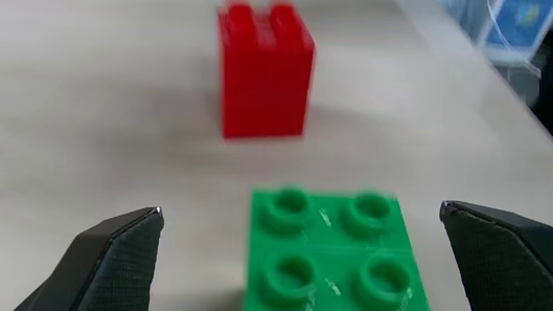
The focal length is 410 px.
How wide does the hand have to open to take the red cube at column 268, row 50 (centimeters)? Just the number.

3.3

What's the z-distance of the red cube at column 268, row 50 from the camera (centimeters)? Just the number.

14.8

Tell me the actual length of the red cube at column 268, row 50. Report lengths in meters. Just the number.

0.052

